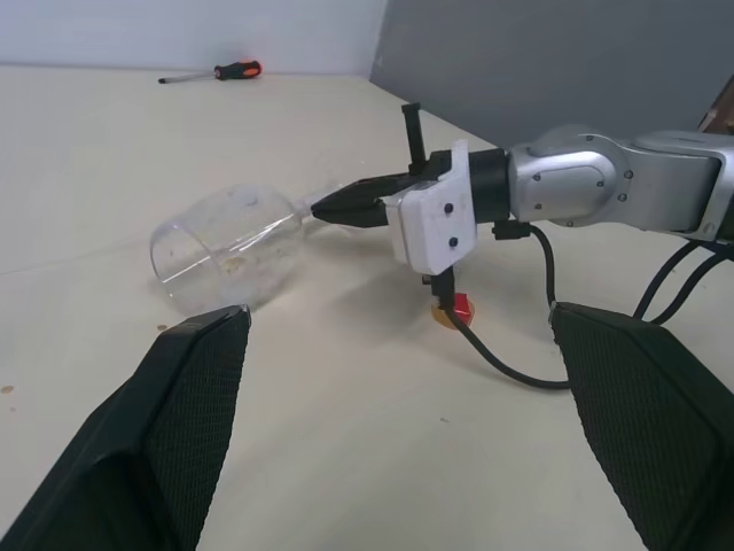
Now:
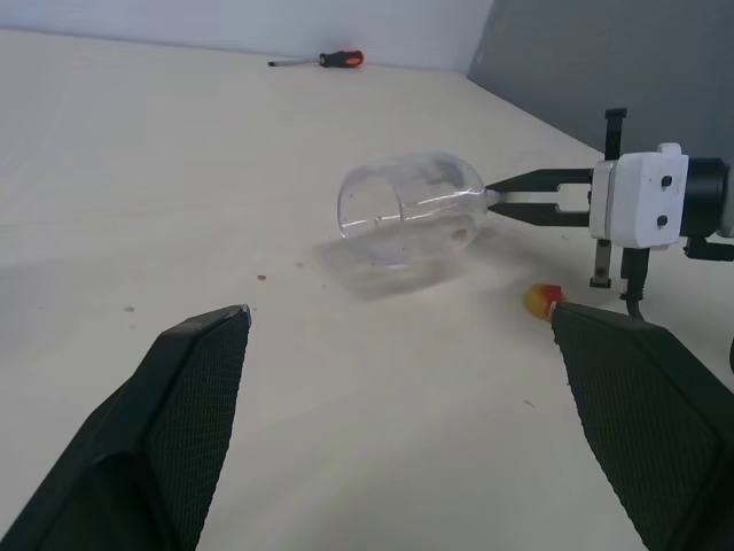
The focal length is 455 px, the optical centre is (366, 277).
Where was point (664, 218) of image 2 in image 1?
moved
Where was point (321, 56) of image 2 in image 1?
[216, 69]
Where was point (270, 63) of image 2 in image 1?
[160, 80]
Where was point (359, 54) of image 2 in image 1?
[256, 64]
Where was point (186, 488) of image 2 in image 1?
on the gripper
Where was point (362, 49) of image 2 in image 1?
[259, 60]
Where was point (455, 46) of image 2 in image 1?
[354, 50]
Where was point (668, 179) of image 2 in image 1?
moved
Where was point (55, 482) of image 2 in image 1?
on the gripper
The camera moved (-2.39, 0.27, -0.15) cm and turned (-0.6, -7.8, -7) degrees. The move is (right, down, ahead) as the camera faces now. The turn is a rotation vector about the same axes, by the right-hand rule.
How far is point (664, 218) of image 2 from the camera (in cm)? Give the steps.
In image 1: it moved, so can't triangulate
Estimated depth ≈ 25.8 cm
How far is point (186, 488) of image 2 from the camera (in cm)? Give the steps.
In image 1: it moves with the camera, so can't triangulate
Estimated depth ≈ 6.8 cm
